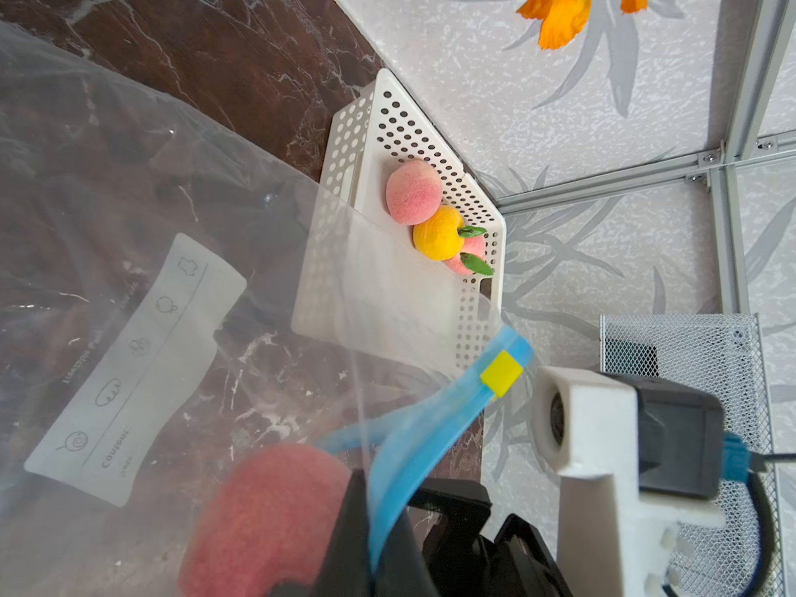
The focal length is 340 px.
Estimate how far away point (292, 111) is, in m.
0.34
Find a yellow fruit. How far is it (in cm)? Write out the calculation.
Position in the image: (437, 241)
Edge pixels: (421, 251), (463, 219)
Span in the image = √((463 − 421)² + (251 − 219)²) = 53 px
Actual span ≈ 7.1 cm
Depth = focal length × actual span / span in the image = 340 × 7.1 / 53 = 45.5 cm
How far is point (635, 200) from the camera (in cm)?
66.1
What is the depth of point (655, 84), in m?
0.49
